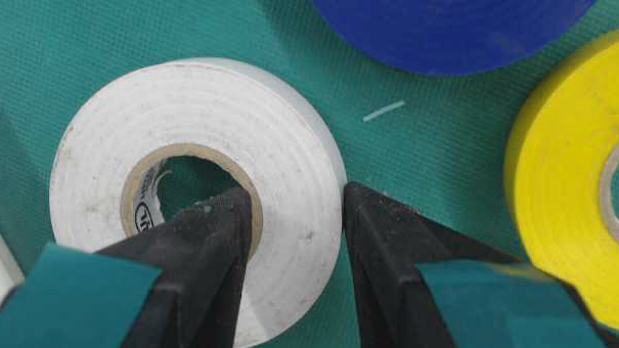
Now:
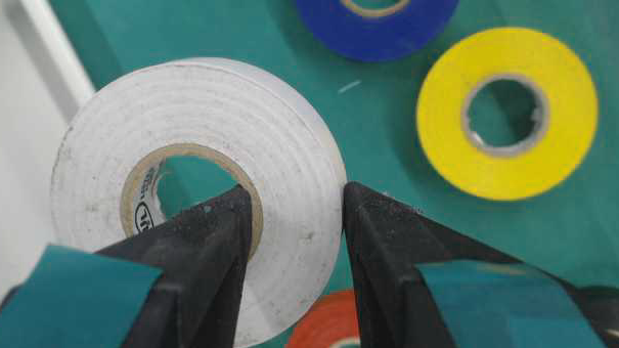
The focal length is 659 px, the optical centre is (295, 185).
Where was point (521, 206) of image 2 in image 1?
out of view
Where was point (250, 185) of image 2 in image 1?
moved
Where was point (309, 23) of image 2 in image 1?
out of view
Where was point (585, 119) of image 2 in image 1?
out of view
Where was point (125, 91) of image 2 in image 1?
moved
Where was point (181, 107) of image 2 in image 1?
moved
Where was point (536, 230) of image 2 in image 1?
out of view
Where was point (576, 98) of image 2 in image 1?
out of view
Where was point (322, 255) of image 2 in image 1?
moved
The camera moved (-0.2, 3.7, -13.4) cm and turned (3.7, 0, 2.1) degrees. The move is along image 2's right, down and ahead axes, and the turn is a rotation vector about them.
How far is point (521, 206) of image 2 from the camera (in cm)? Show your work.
In image 1: out of view, so can't triangulate
Depth ~ 30.7 cm
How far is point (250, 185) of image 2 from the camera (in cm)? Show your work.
In image 1: it moved, so can't triangulate
Depth ~ 15.5 cm
